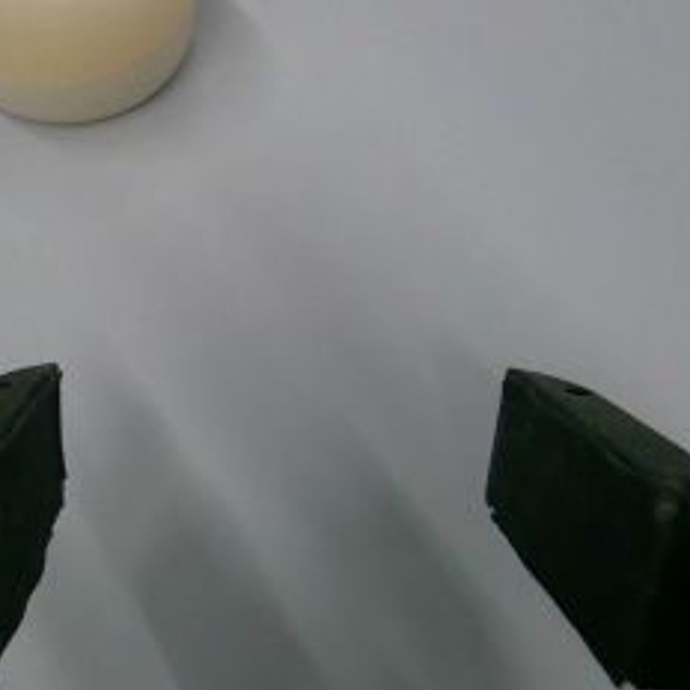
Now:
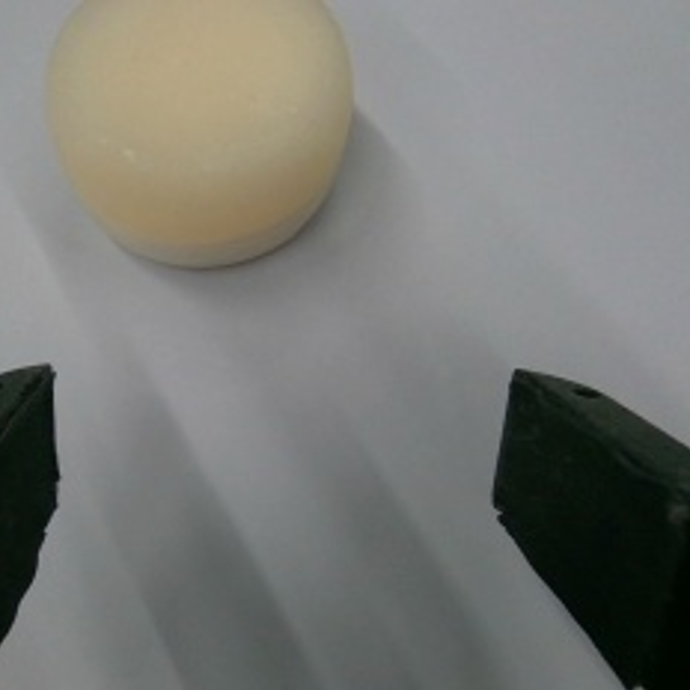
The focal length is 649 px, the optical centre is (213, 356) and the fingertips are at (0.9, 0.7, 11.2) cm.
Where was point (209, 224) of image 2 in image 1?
[67, 63]
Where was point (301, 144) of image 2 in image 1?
out of view
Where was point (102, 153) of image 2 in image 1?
out of view
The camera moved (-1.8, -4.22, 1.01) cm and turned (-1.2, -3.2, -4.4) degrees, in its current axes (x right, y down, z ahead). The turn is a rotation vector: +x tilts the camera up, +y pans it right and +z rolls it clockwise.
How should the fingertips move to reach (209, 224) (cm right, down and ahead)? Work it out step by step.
In image 1: (67, 63)
Lens distortion: small
With the camera's turn undone = (67, 63) rotated by (1.2, 3.2, 4.4) degrees = (127, 41)
Parallax in y = 41 - 224 = -183 px
Pixels from centre = 41 - 356 = -315 px
Depth = (focal length × move down - pixels from centre × move ahead) / parallax = (649 × (-4.22) - (-315) × 1.01) / (-183) = (-2738.78 - (-318.15)) / (-183) = -2420.63 / (-183) = 13.2 cm
Right of the camera = (x - centre x) × depth / focal length = (209 - 213) × 13.2 / 649 = -0.1 cm
Down from the camera = (y - centre y) × depth / focal length = (224 - 356) × 13.2 / 649 = -2.7 cm
From the fingertips = (right, down, depth) - fingertips = (-0.1, -2.7, 13.2) - (0.9, 0.7, 11.2) = (-1.0, -3.4, 2.0) cm
Would the fingertips close on that exact spot? no
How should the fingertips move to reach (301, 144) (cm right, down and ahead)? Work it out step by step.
In image 1: out of view, so can't triangulate
Depth ≈ 12.4 cm
Right of the camera = (x - centre x) × depth / focal length = (301 - 213) × 12.4 / 649 = 1.7 cm
Down from the camera = (y - centre y) × depth / focal length = (144 - 356) × 12.4 / 649 = -4.1 cm
From the fingertips = (right, down, depth) - fingertips = (1.7, -4.1, 12.4) - (0.9, 0.7, 11.2) = (0.8, -4.8, 1.2) cm
Would the fingertips close on that exact spot? no
